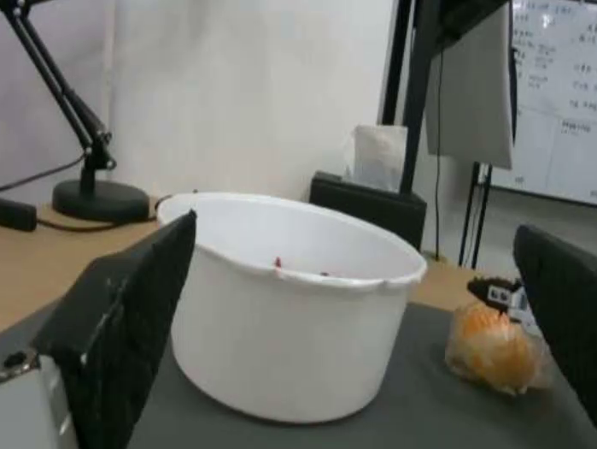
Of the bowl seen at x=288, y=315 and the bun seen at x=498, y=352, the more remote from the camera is the bun.
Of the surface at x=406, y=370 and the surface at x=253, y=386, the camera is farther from the surface at x=406, y=370.
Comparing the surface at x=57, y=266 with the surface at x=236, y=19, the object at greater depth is the surface at x=236, y=19.
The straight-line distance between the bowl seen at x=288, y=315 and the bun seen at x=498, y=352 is 0.23 meters.
